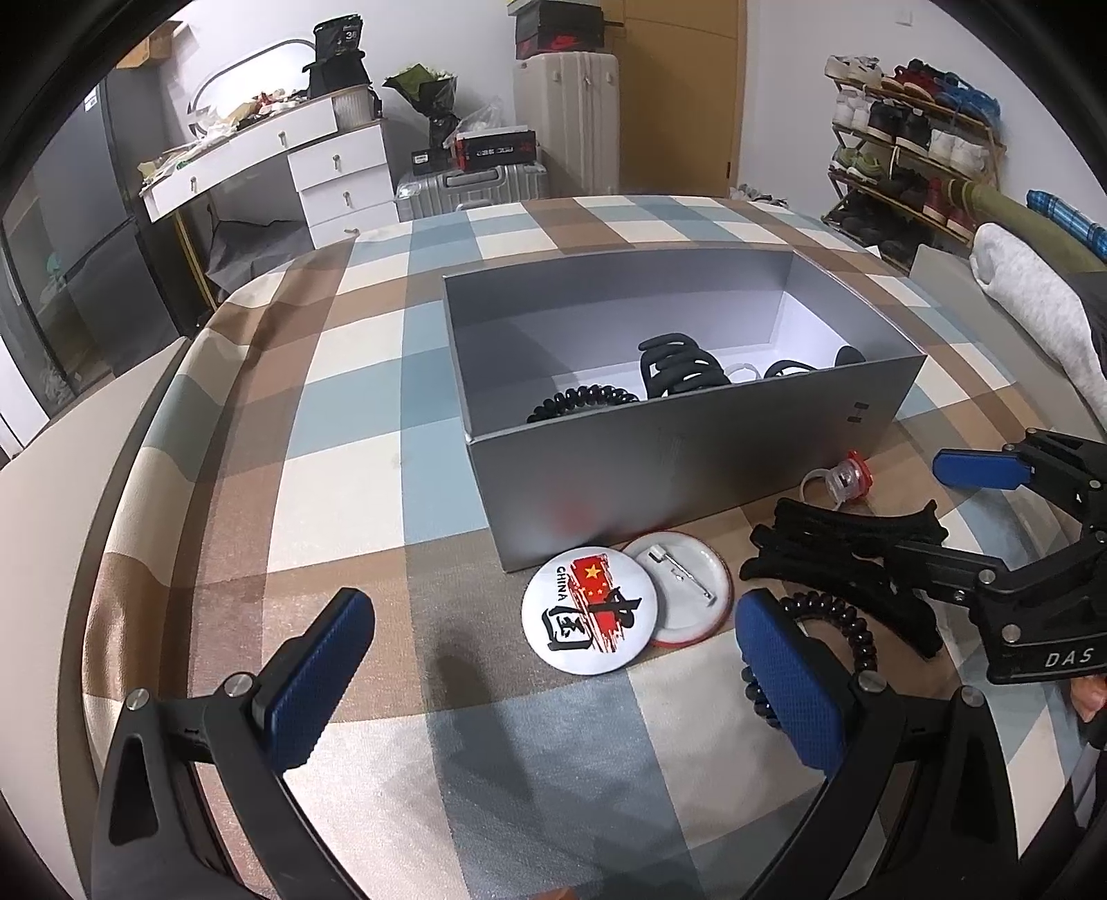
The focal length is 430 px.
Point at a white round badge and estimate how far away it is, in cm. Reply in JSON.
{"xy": [589, 604], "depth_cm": 12.6}
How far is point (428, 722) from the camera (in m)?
0.109
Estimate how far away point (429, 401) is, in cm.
20.1
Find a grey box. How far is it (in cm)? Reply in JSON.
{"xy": [532, 329], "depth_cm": 18.0}
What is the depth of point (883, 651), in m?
0.110
